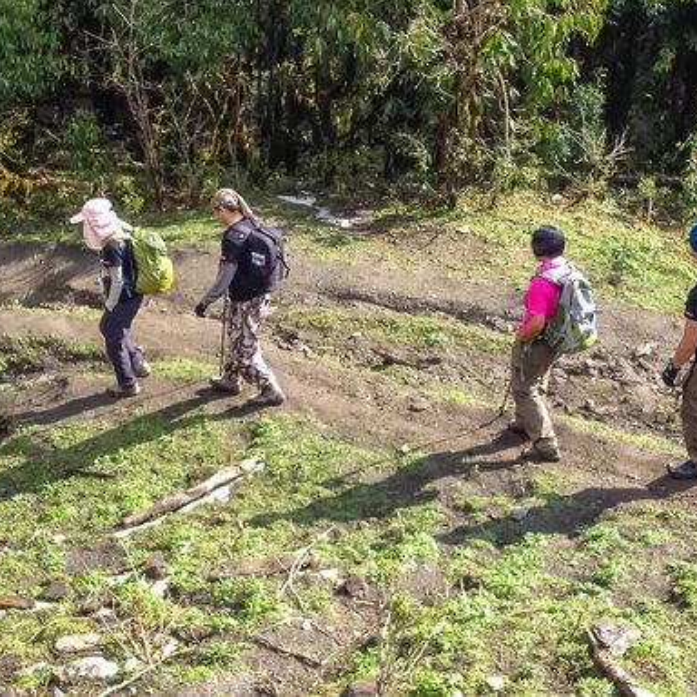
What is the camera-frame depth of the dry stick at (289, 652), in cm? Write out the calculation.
Edges: (248, 637), (321, 665)
Real span across the view ≈ 36.0 cm
Span in pixels = √((321 - 248)² + (665 - 637)²) = 78 px
Focal length ≈ 1080 px
Distance = focal length × real span / span in pixels = 1080 × 36.0 / 78 = 498.5 cm
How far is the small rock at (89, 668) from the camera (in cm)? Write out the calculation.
Edges: (55, 669), (118, 667)
Real span across the view ≈ 27.8 cm
Span in pixels = √((118 - 55)² + (669 - 667)²) = 63 px
Distance = focal length × real span / span in pixels = 1080 × 27.8 / 63 = 476.6 cm
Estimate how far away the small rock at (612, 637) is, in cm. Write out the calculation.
Edges: (594, 620), (624, 655)
Real span across the view ≈ 20.5 cm
Span in pixels = √((624 - 594)² + (655 - 620)²) = 46 px
Distance = focal length × real span / span in pixels = 1080 × 20.5 / 46 = 481.3 cm
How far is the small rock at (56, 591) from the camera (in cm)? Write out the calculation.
Edges: (39, 599), (67, 580)
Real span across the view ≈ 17.0 cm
Span in pixels = √((67 - 39)² + (599 - 580)²) = 34 px
Distance = focal length × real span / span in pixels = 1080 × 17.0 / 34 = 540.0 cm
